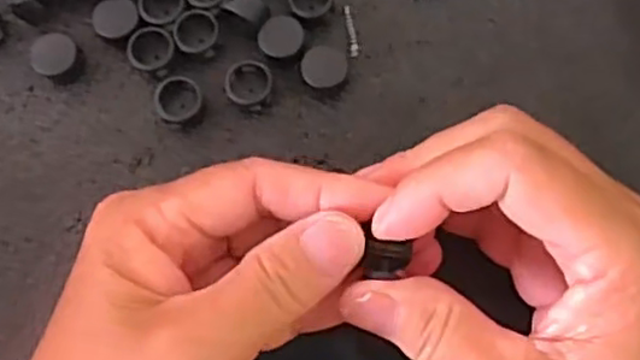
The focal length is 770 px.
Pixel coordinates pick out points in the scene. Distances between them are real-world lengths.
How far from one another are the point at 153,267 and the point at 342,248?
0.052 metres

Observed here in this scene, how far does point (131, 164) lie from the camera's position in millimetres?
277

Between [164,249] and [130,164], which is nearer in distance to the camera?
[164,249]

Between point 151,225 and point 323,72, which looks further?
point 323,72

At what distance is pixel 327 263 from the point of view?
211 millimetres

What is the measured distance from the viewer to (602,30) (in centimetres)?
28.4

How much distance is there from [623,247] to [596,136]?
3.92 inches

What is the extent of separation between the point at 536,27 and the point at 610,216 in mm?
113

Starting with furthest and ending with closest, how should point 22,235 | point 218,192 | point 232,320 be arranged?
point 22,235 → point 218,192 → point 232,320

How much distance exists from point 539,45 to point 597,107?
0.031 m

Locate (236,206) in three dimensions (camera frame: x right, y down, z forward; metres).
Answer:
(-0.024, 0.007, 0.220)

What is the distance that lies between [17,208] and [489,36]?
0.182 m

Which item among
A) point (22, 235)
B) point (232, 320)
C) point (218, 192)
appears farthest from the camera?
point (22, 235)

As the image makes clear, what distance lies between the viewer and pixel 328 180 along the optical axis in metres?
0.221

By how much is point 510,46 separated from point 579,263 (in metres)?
0.113

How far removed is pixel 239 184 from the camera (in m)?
0.220

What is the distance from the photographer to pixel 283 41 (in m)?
0.278

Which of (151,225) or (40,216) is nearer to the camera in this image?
(151,225)

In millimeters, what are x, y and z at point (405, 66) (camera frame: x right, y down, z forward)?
(32, -42, 285)

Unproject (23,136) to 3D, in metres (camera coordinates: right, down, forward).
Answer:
(-0.107, -0.016, 0.279)

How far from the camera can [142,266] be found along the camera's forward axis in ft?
0.691

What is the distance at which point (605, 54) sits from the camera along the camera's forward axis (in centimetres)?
28.3

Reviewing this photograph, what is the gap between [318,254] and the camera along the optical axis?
211 mm
